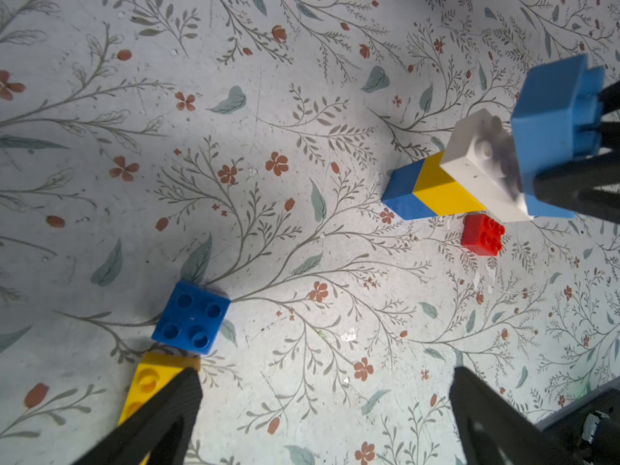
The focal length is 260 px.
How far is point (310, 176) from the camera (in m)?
0.203
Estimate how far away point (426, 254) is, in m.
0.250
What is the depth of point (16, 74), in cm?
13.6
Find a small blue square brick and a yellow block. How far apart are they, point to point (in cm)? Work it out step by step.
Small blue square brick: at (188, 326), depth ≈ 14.8 cm
Yellow block: at (438, 191), depth ≈ 17.7 cm
Gap in the image plane ≈ 17.3 cm
Depth gap = 17.7 − 14.8 = 2.9 cm
Distance = √(gap in the image plane² + depth gap²) = √(17.3² + 2.9²) = 17.5 cm
